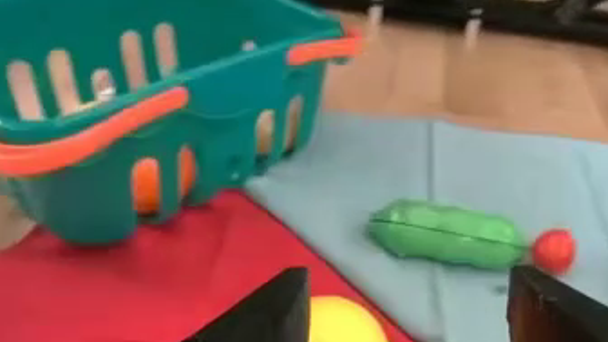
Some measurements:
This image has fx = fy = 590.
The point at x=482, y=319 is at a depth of 0.289 meters.
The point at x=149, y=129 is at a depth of 0.281 meters.
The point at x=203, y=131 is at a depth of 0.308 meters.
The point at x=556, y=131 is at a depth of 0.464 meters.
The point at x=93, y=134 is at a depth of 0.255 meters.
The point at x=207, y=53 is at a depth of 0.452 meters.
